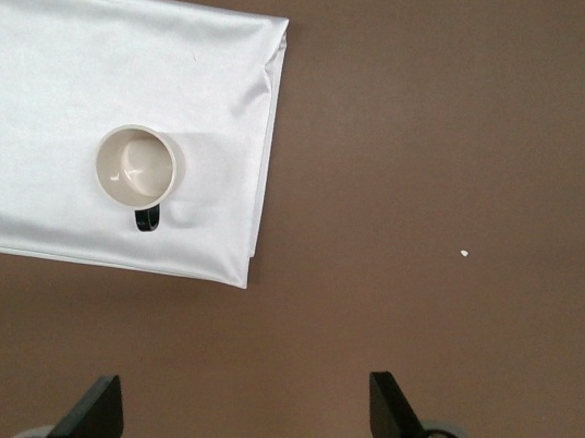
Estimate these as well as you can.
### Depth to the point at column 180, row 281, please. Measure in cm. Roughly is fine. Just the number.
58

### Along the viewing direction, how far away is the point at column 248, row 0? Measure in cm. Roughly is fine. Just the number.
53

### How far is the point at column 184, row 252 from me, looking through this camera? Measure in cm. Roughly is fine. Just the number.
56

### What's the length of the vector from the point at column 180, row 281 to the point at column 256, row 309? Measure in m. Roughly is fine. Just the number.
0.11

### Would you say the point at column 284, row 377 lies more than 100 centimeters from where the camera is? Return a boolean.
false

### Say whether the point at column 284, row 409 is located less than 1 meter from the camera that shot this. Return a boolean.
true

